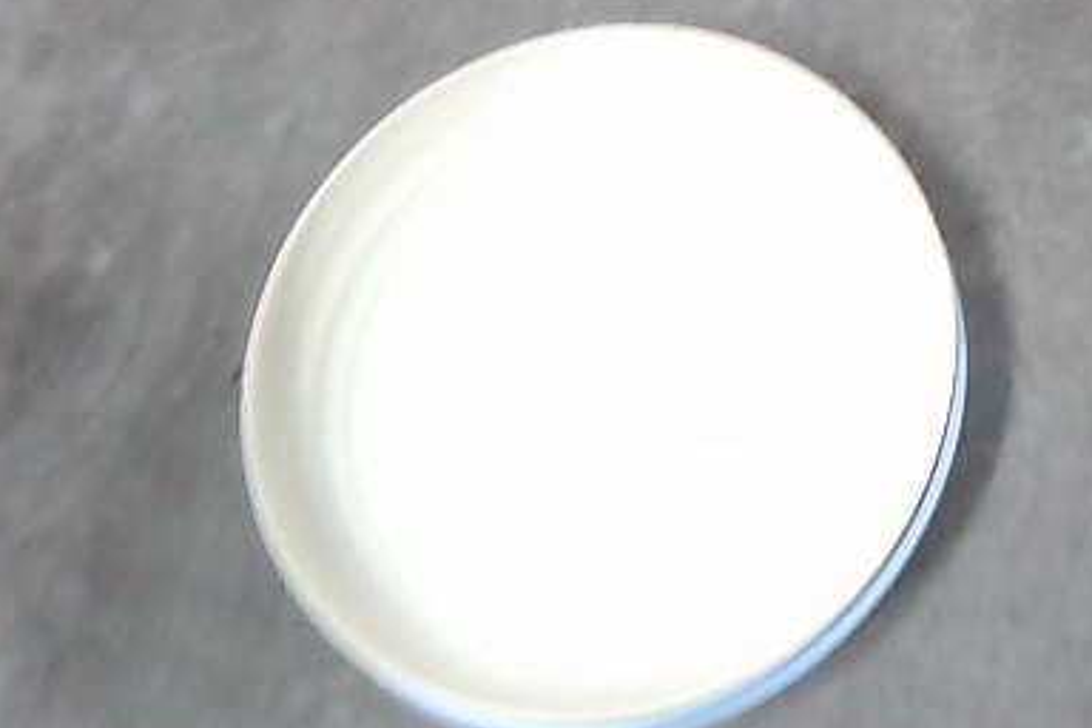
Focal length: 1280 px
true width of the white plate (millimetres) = 208
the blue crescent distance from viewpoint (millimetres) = 325
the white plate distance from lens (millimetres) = 383
